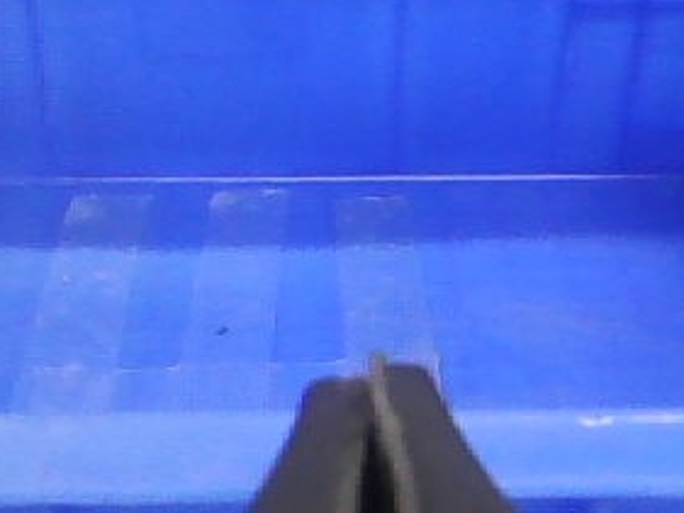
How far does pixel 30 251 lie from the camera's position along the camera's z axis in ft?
1.423

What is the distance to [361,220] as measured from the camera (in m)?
0.449

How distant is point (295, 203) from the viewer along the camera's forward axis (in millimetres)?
457

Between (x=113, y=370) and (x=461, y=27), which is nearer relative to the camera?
(x=113, y=370)

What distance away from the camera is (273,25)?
0.430m

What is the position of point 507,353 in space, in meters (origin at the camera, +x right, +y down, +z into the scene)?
(0.054, 0.031, 0.392)

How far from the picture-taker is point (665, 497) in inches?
5.81

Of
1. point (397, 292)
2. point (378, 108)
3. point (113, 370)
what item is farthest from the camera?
point (378, 108)

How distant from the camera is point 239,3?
0.425 meters

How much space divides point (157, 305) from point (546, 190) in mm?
158

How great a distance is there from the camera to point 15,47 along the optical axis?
433mm

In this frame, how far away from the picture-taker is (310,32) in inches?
17.02

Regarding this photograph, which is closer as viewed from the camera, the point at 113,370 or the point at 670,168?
the point at 113,370

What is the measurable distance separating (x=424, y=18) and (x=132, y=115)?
0.116 metres

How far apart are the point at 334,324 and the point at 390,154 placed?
0.089 meters

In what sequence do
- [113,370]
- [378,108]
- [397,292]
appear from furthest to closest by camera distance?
[378,108]
[397,292]
[113,370]

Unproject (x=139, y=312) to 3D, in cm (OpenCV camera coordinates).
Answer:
(-6.8, 1.9, 40.8)

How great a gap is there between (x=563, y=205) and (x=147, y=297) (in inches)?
6.35

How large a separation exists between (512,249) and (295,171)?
0.300 ft

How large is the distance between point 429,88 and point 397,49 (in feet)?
0.067

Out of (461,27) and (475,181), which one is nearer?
(461,27)

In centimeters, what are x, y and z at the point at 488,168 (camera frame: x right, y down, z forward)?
(5.8, -3.4, 46.8)

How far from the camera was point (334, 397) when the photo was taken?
0.355 ft
